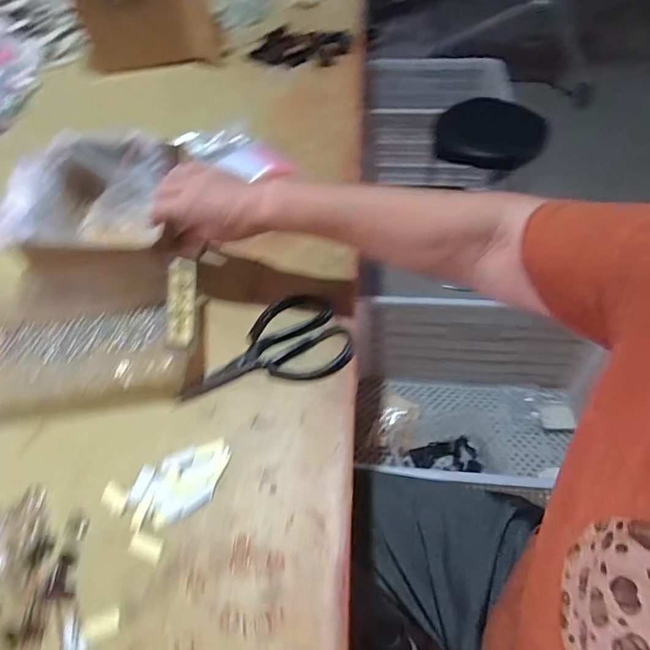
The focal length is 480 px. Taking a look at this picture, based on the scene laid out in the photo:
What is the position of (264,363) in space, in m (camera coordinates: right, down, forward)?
(-0.062, 0.040, 0.492)

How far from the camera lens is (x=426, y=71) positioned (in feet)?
6.420

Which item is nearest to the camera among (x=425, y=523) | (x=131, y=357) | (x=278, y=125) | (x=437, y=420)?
(x=131, y=357)

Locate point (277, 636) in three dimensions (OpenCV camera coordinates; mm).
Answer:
(-34, 223, 343)

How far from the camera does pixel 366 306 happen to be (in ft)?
3.706

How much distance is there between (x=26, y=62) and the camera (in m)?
0.892

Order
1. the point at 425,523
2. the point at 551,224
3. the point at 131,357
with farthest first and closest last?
the point at 425,523, the point at 131,357, the point at 551,224

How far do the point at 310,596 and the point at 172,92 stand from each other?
37.65 inches

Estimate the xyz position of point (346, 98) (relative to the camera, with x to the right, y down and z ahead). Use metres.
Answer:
(0.040, -0.426, 0.902)

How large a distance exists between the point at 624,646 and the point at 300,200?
0.407 meters

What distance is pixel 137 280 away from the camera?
0.531m

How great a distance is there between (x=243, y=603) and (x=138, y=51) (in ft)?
3.413

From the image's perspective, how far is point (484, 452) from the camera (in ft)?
3.778

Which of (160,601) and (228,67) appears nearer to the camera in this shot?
(160,601)

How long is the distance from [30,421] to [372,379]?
93.3 centimetres

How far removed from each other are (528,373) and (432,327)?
1.013 feet

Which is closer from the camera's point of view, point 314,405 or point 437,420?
point 314,405

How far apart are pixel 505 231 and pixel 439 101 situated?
191.5 cm

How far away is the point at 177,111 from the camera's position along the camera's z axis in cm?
100.3

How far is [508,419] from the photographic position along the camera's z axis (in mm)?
1217

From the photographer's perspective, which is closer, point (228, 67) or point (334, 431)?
point (334, 431)

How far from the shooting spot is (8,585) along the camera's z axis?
375 millimetres

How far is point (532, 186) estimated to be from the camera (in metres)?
1.803
